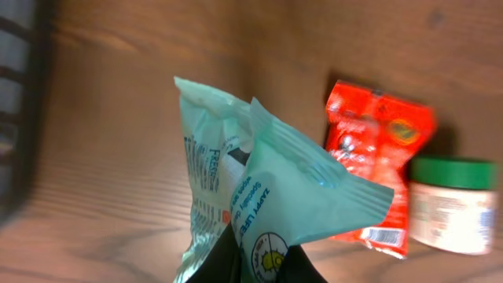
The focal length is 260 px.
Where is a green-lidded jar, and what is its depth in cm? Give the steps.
Position in the image: (453, 181)
Edges: (450, 251), (454, 157)
Size in pixels = sqrt((454 - 450)**2 + (251 - 157)**2) = 94 px
Real size ~ 8.5 cm
Distance = focal length * real size / size in pixels = 260 * 8.5 / 94 = 23.5 cm
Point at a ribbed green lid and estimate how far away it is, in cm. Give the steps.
Position in the image: (441, 171)
Edges: (452, 186), (454, 158)
Size in pixels = sqrt((454 - 452)**2 + (186 - 158)**2) = 28 px
Real size ~ 2.5 cm
Distance = focal length * real size / size in pixels = 260 * 2.5 / 28 = 23.2 cm
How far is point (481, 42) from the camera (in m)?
0.275
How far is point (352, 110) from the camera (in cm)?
25.6
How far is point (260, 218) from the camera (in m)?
0.074
